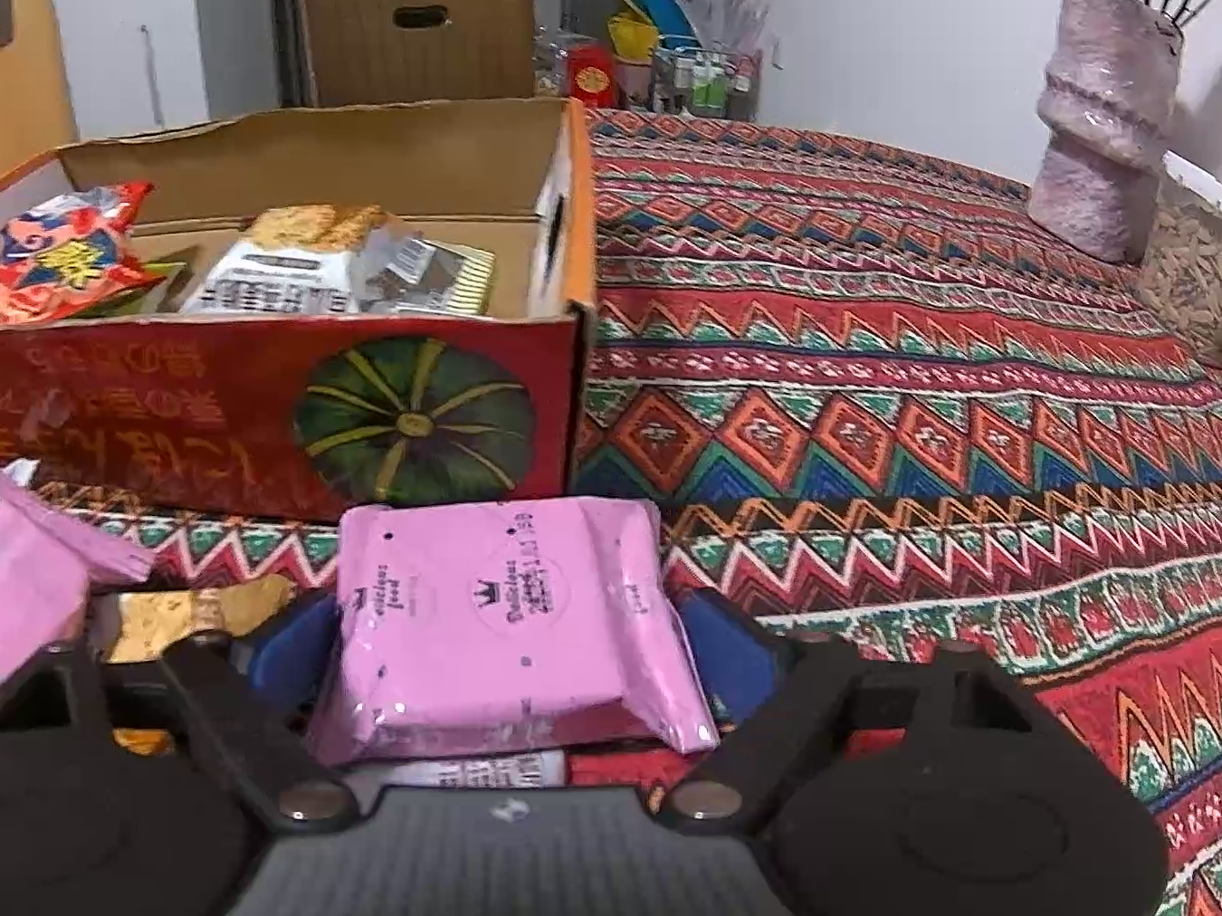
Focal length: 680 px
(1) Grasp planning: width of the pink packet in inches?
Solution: Just about 2.5 in.
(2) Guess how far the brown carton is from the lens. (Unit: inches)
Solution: 37.1 in.
